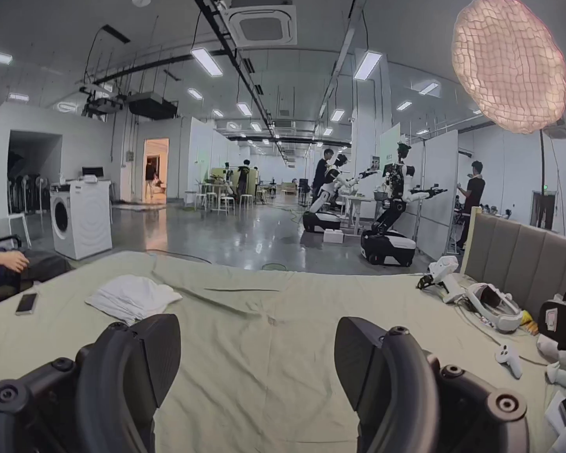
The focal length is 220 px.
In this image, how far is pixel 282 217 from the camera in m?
5.387

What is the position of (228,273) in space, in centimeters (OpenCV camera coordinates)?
(-23.6, 20.5, 92.8)

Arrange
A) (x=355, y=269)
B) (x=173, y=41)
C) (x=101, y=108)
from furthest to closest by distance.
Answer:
(x=101, y=108), (x=173, y=41), (x=355, y=269)

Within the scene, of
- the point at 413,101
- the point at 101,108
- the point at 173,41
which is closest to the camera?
the point at 173,41

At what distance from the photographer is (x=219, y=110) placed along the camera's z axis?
23.287 ft

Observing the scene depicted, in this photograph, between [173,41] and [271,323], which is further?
[173,41]

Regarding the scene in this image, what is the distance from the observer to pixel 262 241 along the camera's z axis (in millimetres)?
3332

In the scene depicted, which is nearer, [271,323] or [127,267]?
[271,323]

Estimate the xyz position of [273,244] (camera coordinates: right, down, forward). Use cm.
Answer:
(-13.8, 26.9, 323.0)

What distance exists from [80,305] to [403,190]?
296.0 cm

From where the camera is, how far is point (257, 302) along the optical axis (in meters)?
0.710

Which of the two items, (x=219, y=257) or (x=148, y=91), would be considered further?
(x=148, y=91)

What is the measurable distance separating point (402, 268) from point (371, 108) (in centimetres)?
499.0

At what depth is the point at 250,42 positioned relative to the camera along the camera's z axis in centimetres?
282.0

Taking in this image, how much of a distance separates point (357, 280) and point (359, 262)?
5.966 feet

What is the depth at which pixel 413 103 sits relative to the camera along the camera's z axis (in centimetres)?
583.9

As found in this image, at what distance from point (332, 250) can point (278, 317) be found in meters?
2.551

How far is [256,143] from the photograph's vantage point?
23.309 feet

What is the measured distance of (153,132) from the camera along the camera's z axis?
614.3 centimetres

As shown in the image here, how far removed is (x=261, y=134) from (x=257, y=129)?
0.216m

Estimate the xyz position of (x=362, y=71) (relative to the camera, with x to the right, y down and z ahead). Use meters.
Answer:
(1.786, -3.284, 3.811)

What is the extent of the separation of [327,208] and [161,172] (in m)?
5.576

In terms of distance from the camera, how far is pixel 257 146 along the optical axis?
7142 mm
